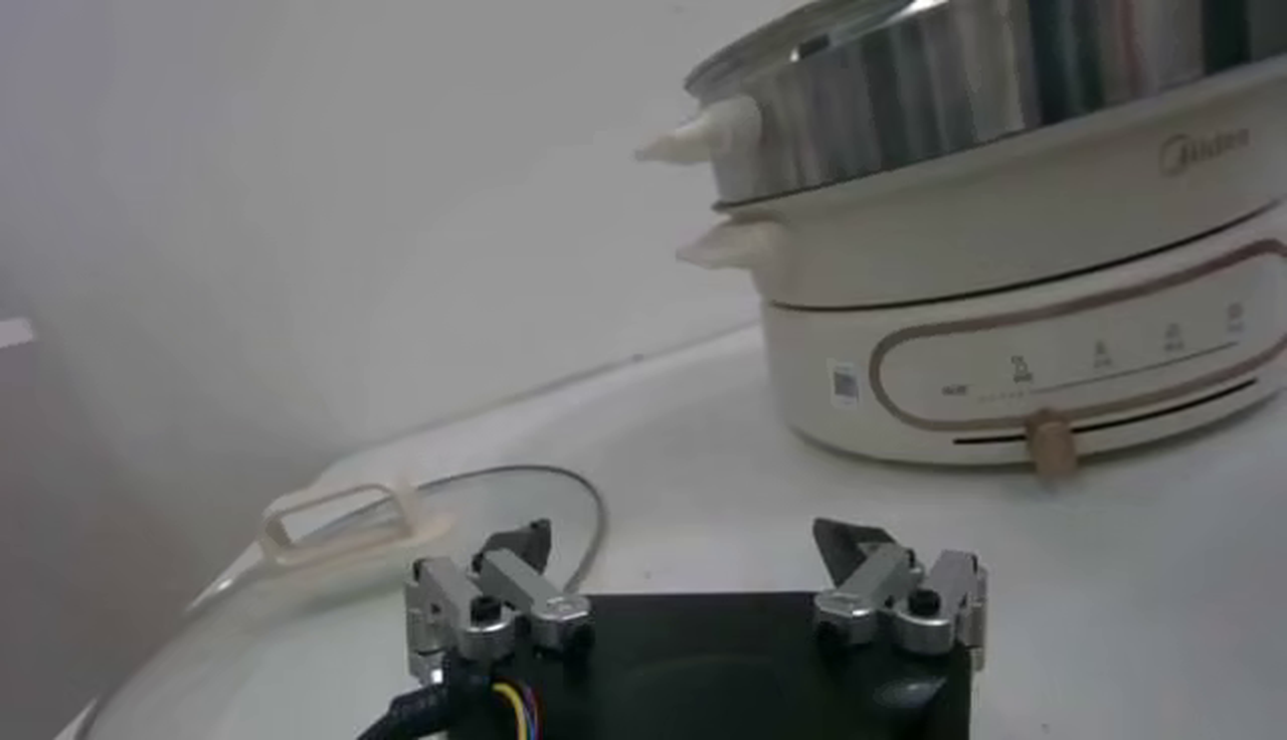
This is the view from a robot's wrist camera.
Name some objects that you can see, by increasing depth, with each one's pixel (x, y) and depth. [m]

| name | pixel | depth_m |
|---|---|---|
| white electric cooker | [1052, 234] | 0.253 |
| glass pot lid | [304, 648] | 0.350 |

